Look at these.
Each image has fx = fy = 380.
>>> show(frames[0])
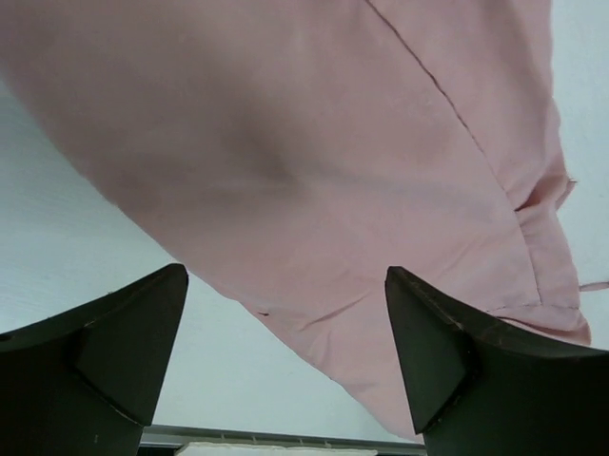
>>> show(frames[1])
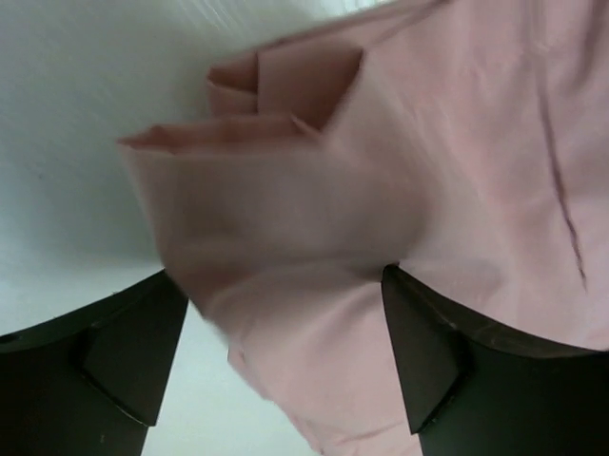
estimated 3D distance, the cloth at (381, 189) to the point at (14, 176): 12 centimeters
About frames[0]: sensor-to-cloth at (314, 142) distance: 21 centimeters
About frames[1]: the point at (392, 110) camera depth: 11 centimeters
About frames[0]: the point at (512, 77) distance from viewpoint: 22 centimeters
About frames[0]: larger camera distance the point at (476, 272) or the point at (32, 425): The point at (476, 272)
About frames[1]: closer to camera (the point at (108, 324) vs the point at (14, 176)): The point at (108, 324)
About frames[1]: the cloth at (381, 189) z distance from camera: 12 centimeters
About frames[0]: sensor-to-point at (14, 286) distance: 23 centimeters
